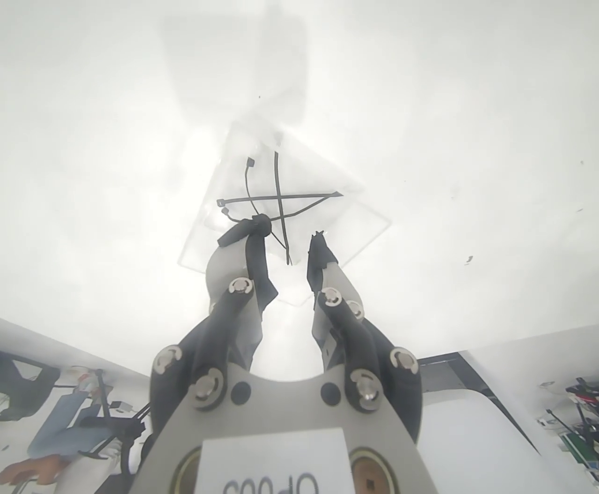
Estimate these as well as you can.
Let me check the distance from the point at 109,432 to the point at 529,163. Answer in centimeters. about 277.5 centimeters
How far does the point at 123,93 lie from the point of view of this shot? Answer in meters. about 0.113 meters
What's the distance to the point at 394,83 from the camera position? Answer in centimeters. about 11.1 centimeters
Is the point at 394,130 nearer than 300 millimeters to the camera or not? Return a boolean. true
